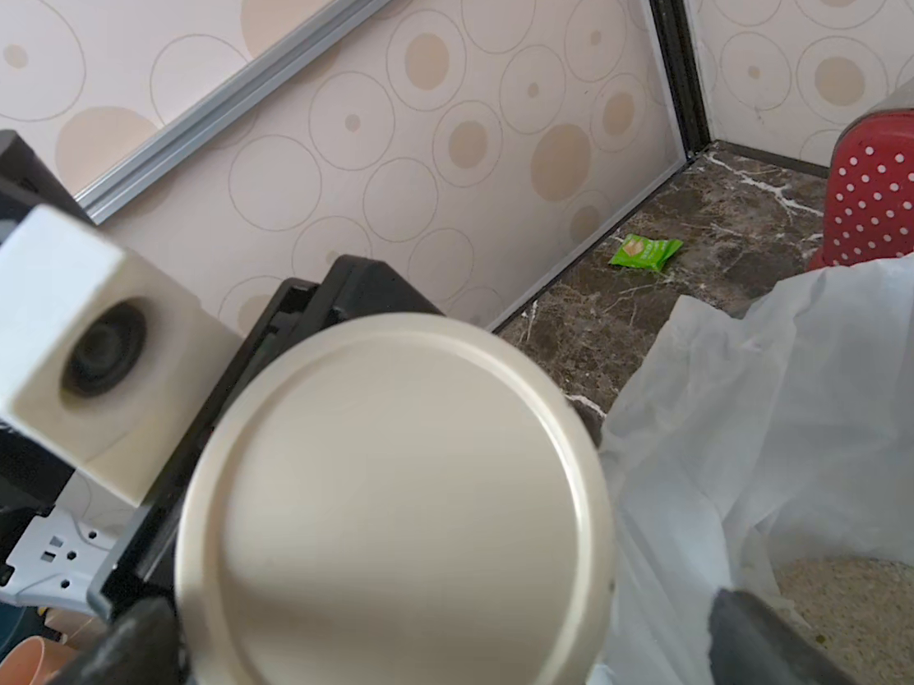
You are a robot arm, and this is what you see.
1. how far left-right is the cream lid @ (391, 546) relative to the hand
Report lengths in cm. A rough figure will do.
1 cm left
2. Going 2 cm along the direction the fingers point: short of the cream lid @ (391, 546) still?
no
